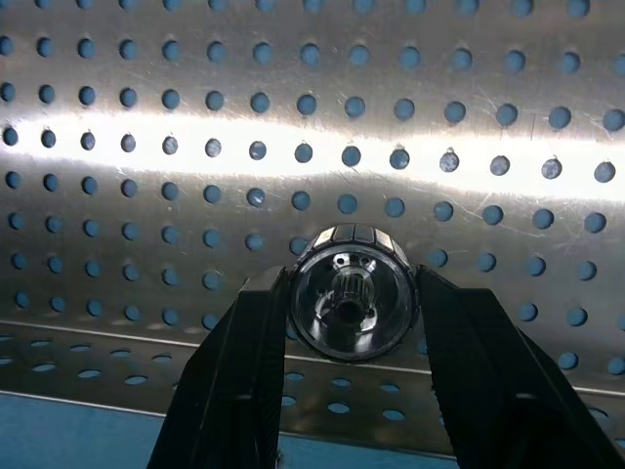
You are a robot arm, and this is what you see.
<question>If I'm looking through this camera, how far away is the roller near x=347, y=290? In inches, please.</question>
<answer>Approximately 3.9 inches</answer>
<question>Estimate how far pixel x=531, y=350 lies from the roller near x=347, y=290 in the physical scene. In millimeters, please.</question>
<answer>Approximately 43 millimeters</answer>
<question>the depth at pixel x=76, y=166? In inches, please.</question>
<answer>Approximately 5.7 inches</answer>
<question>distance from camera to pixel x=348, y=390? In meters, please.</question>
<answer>Approximately 0.131 meters</answer>
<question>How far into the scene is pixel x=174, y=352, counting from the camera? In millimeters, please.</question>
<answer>Approximately 145 millimeters</answer>
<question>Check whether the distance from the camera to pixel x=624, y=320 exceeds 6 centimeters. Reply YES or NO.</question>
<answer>YES</answer>
